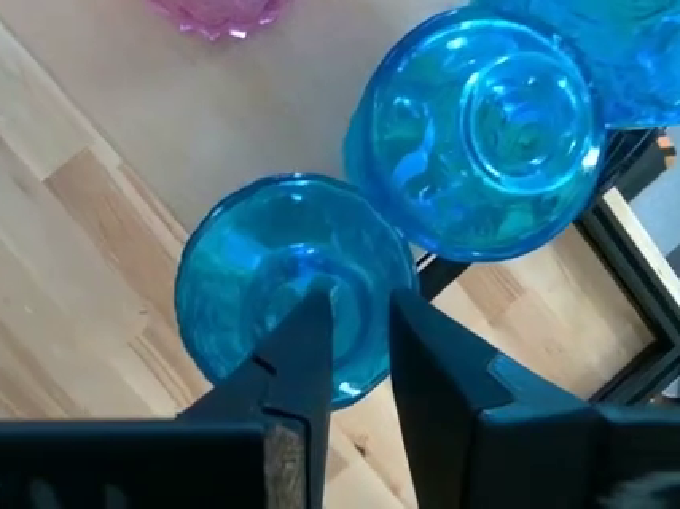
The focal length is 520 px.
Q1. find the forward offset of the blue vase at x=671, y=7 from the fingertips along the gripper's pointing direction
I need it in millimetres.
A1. 34 mm

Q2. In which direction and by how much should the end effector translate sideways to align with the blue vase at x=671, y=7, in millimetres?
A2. 74 mm to the right

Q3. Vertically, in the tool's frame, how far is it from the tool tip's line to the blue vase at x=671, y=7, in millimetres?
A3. 61 mm up

